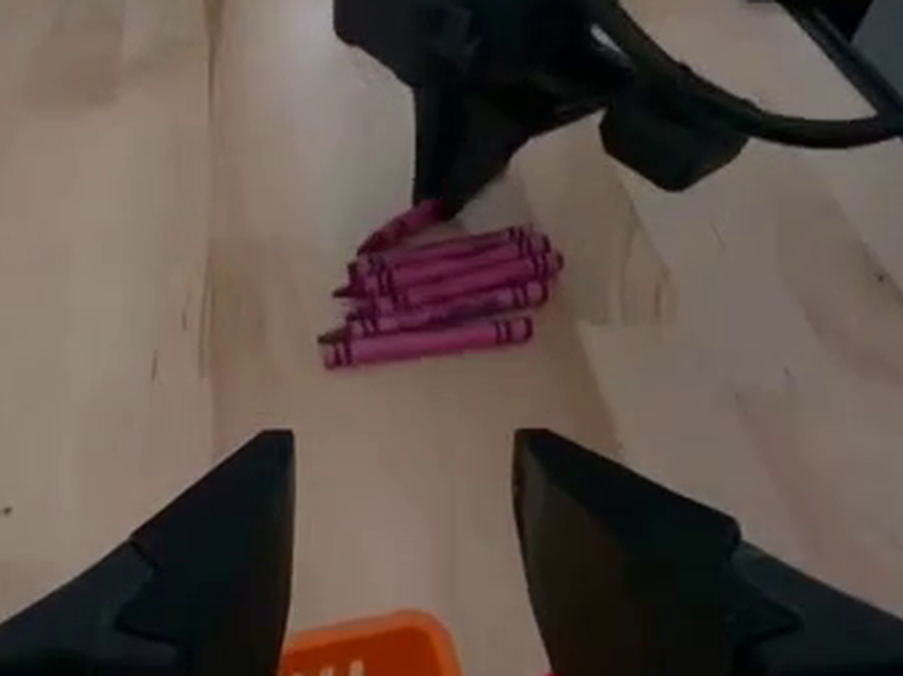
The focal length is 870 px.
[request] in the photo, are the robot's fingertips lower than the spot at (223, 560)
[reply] no
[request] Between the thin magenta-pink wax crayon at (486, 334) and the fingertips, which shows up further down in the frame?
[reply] the fingertips
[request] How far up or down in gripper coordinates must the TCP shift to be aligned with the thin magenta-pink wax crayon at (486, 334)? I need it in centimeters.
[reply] down: 6 centimeters
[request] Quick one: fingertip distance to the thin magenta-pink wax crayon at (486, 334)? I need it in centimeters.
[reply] 22 centimeters
